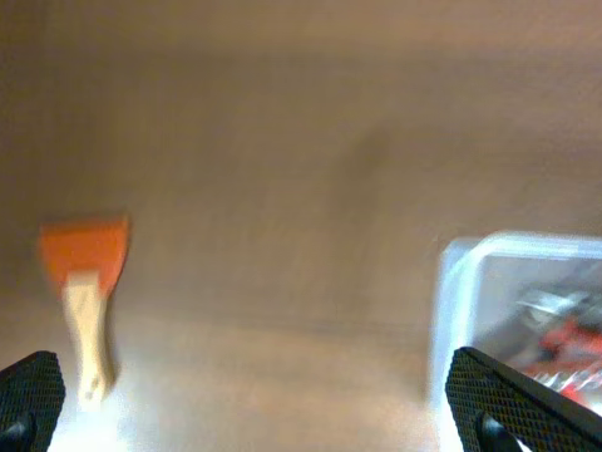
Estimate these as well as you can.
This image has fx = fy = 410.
(1) Tell me whether the orange scraper seen at <85, 283> is left or right of the end effector.
Solution: Left
(2) How far does the arm still need to advance before the fingertips are even with the orange scraper seen at <85, 283>?
Solution: 28.0 cm
